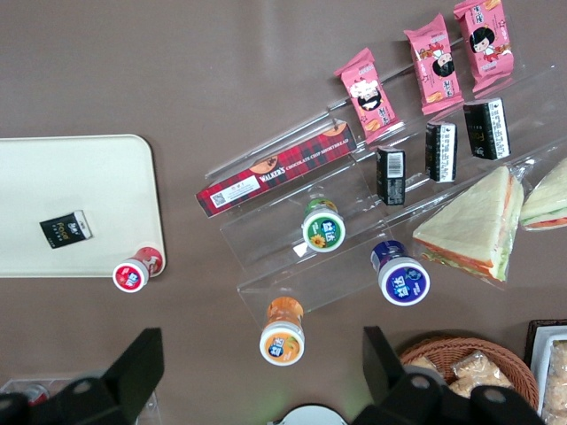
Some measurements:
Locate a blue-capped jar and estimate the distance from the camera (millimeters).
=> (400,276), 387 millimeters
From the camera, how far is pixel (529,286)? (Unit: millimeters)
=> That's 629 millimeters.
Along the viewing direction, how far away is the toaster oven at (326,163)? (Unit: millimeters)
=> I can't tell, because I don't see any toaster oven.
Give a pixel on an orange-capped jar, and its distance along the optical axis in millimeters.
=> (282,336), 416 millimeters
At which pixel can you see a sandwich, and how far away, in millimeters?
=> (469,225), 389 millimeters
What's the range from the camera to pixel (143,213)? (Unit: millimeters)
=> Pixel (143,213) sits about 625 millimeters away.
